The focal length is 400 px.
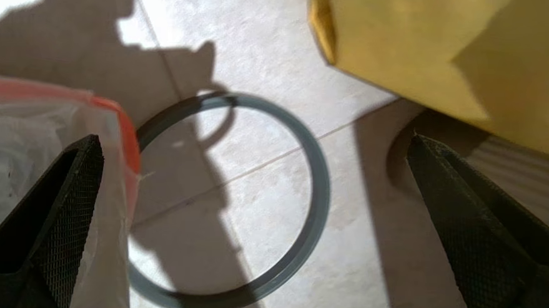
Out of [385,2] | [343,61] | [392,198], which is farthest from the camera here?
[392,198]

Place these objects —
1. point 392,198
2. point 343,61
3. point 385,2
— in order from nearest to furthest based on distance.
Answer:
point 385,2, point 343,61, point 392,198

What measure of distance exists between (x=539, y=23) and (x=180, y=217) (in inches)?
13.59

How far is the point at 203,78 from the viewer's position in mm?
389

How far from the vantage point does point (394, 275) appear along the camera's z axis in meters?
0.601

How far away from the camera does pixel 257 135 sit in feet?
1.428

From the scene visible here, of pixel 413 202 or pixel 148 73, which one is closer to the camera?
pixel 148 73

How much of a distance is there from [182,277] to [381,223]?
27.6 centimetres

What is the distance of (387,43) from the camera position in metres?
0.347

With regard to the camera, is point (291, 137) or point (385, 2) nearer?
point (385, 2)

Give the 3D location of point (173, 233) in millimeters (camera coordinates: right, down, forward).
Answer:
(-113, 88, 432)

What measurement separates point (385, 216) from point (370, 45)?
0.895 feet

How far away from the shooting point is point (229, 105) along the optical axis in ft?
1.338

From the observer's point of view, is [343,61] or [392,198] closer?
[343,61]

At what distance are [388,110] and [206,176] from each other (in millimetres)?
232

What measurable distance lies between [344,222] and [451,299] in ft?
0.926

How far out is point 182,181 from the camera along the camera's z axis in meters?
0.417

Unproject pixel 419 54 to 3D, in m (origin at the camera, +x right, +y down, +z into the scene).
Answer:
(0.114, -0.079, 0.338)

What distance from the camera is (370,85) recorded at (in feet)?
1.561

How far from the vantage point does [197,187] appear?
1.399ft

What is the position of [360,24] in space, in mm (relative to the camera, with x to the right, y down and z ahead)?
(71, -110, 353)

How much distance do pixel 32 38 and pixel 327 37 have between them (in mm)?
271

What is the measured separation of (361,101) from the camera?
479 mm
